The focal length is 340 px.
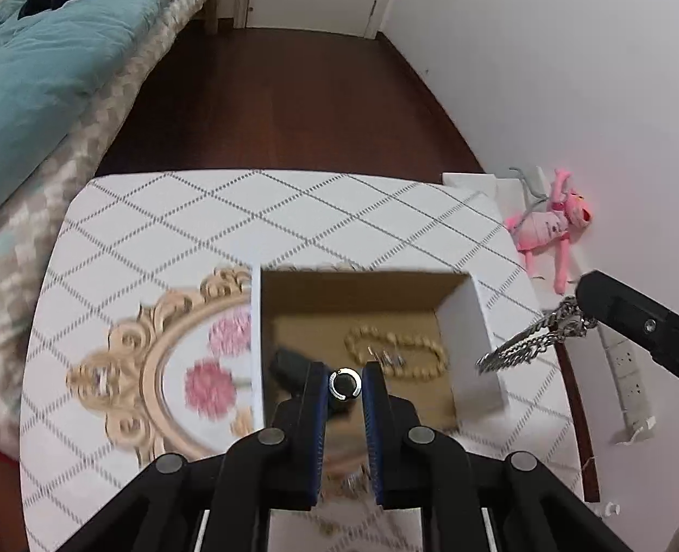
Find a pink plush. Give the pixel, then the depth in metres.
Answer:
[551,224], 0.725 metres

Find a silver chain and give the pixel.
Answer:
[530,341]

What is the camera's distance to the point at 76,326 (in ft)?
0.769

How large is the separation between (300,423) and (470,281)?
222 millimetres

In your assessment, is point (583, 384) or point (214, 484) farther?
point (583, 384)

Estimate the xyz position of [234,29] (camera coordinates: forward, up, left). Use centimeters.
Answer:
(160.5, 155.9, 66.3)

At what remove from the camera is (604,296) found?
105mm

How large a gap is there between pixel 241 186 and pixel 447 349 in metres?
0.276

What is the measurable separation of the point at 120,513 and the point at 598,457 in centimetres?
107.0

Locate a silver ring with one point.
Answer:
[344, 384]

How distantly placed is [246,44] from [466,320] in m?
1.912

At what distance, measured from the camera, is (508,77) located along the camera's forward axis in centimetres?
90.3

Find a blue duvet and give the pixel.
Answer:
(14,78)

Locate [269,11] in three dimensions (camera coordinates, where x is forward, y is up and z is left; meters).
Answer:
(1.566, 1.655, 0.441)

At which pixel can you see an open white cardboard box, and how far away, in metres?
(470, 345), 0.266 metres

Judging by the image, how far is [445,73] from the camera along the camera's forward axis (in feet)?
4.147

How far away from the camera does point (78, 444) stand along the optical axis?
0.609 feet

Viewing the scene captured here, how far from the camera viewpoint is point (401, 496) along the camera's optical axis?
0.065 metres

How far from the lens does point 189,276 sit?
28.8 centimetres

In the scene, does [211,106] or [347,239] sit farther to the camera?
[211,106]

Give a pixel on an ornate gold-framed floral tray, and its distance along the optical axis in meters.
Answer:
(160, 365), 0.242 meters

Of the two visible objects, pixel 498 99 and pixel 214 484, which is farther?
pixel 498 99

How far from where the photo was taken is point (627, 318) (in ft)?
0.309
